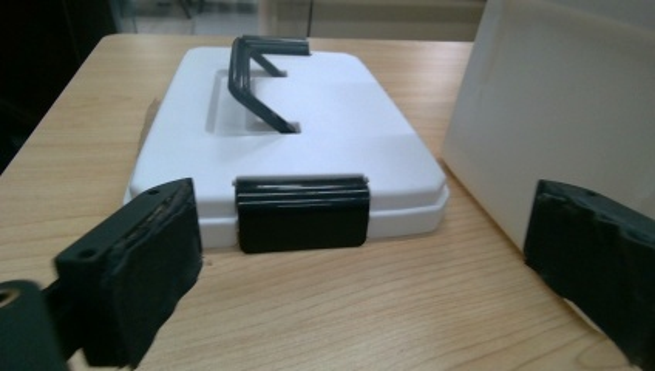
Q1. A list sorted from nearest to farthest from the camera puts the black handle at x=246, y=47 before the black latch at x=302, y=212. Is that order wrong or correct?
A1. Wrong.

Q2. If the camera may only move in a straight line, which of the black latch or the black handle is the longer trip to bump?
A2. The black handle.

